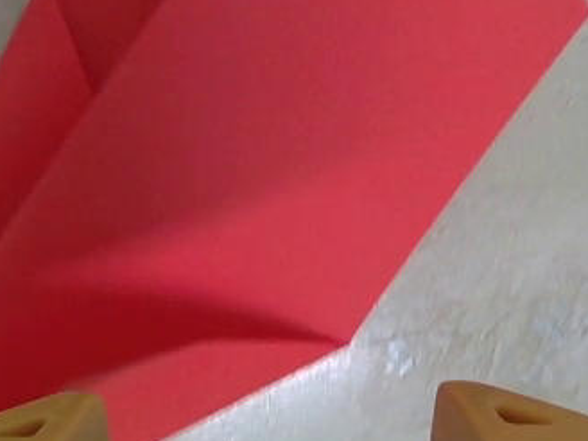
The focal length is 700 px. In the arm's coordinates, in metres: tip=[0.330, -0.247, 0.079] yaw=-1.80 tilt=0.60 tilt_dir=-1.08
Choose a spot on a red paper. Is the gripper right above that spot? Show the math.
Red paper: pixel (226, 124)
Where the gripper would land: (153, 321)
Gap right in the image: about 0.011 m
Gap up in the image: about 0.038 m
Image right, in the arm's axes = (cos(yaw), sin(yaw)) = (cos(-1.80), sin(-1.80)) = (-0.227, -0.974)
Image up, in the arm's axes = (-sin(yaw), cos(yaw)) = (0.974, -0.227)
Move = gap right * image right + gap up * image up = 0.011 * (-0.227, -0.974) + 0.038 * (0.974, -0.227) = (0.035, -0.019) m
Target = tip + move = (0.330, -0.247) + (0.035, -0.019) = (0.365, -0.266) m
Distance to move = sqrt(0.035^2 + (-0.019)^2) = 0.040 m
Lined up (within 0.02 m)? 0.040 >= 0.02, so no
